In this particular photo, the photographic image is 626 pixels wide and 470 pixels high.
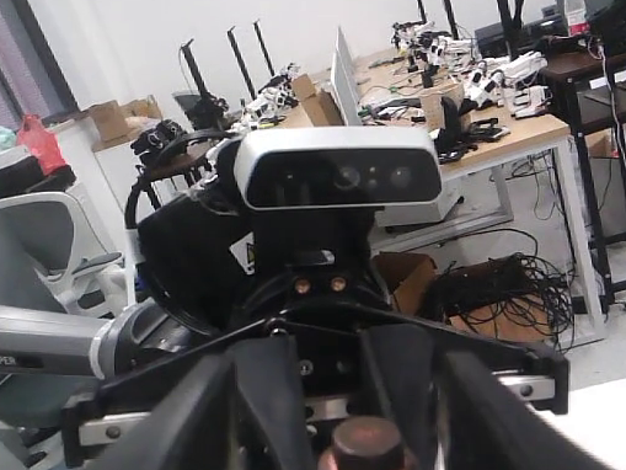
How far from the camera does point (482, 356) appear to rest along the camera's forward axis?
206mm

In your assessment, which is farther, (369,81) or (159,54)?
(159,54)

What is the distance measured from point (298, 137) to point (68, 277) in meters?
2.601

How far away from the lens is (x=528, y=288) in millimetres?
2031

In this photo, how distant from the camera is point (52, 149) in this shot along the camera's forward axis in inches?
140.30

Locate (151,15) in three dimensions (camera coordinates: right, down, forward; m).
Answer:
(-1.211, -1.656, 4.601)

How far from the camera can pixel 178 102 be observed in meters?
4.506

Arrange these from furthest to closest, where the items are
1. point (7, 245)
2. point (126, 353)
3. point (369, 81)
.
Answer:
point (369, 81) → point (7, 245) → point (126, 353)

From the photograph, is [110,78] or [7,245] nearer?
[7,245]

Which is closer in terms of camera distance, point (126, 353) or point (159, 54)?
point (126, 353)

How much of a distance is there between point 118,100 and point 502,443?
5229mm

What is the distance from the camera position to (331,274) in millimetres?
219

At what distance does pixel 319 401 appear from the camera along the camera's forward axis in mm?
198

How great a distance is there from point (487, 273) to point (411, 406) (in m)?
2.092

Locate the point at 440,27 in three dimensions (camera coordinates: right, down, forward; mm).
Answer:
(864, -1399, 4021)

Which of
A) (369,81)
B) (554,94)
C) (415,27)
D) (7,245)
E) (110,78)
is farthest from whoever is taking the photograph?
(110,78)

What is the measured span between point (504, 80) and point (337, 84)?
1.825 ft

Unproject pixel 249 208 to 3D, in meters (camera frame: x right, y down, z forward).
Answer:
(-0.023, -0.010, 0.219)

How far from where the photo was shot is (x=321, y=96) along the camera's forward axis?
88.17 inches

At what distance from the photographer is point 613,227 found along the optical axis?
241.7cm

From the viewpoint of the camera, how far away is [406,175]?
21.5 cm

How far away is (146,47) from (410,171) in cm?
486.0

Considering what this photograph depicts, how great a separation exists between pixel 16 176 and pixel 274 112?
1385 mm
